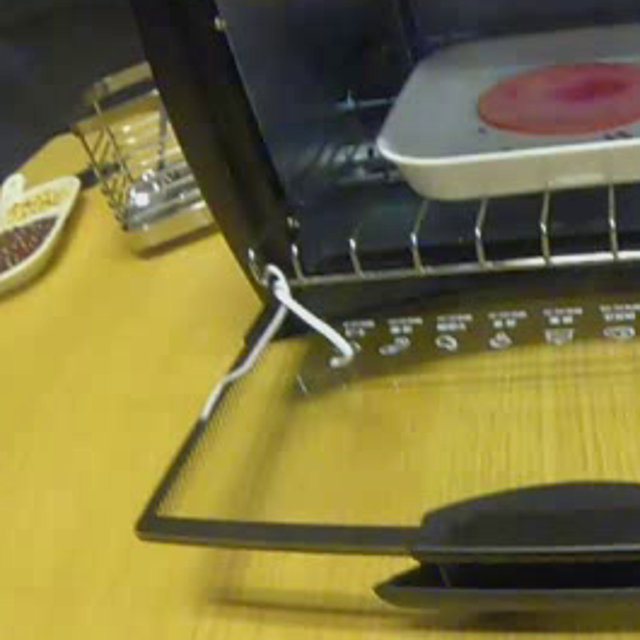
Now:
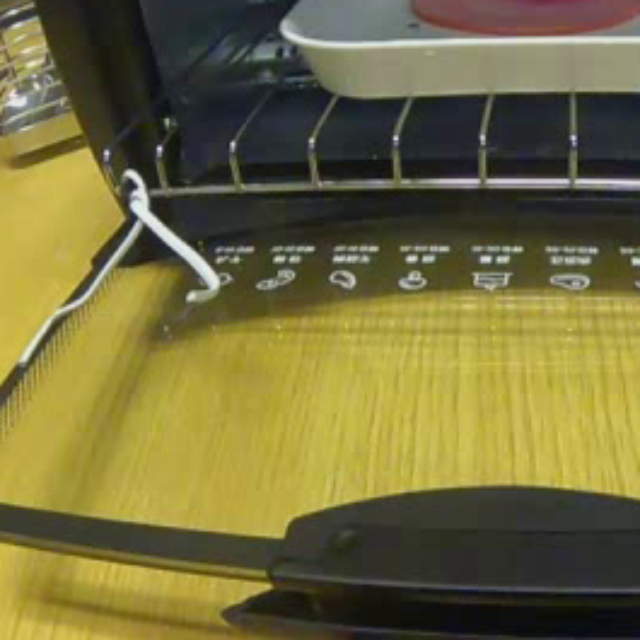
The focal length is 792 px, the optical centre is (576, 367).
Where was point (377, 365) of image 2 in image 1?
[478, 408]
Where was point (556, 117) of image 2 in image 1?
[598, 204]
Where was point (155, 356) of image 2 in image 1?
[298, 410]
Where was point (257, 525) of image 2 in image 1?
[399, 518]
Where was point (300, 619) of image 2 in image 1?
[434, 588]
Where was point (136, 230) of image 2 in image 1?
[281, 313]
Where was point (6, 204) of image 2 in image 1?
[142, 290]
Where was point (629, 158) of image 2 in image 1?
out of view
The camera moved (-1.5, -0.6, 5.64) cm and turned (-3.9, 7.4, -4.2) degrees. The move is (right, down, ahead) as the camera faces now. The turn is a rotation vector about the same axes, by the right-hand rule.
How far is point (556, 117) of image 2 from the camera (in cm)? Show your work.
Same point in image 1: (598, 204)
Lens distortion: too large to triangulate
Estimated depth ≈ 21.0 cm
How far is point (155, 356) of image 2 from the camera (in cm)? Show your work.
Same point in image 1: (298, 410)
Lens distortion: too large to triangulate
Estimated depth ≈ 21.1 cm
